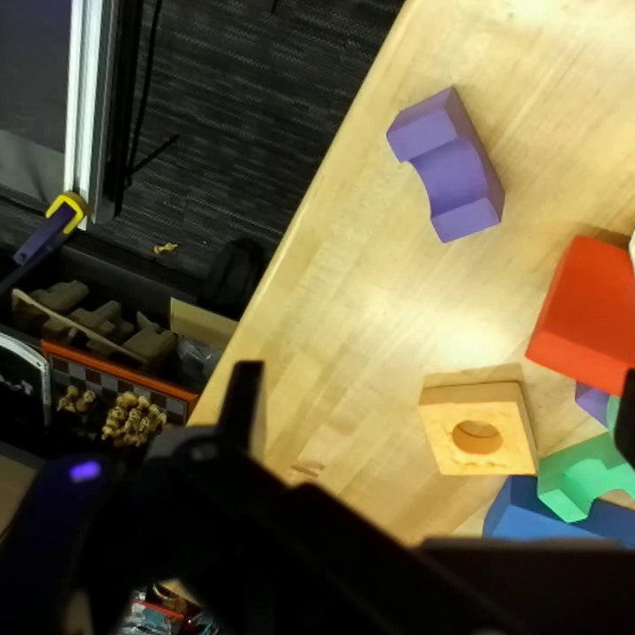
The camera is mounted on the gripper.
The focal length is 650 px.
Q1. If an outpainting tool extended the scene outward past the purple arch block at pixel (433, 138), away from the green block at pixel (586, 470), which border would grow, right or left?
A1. Left.

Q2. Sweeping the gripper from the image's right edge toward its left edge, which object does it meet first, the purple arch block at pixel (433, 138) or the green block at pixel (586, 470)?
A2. The green block.

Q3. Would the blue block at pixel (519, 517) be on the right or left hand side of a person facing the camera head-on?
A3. Left.

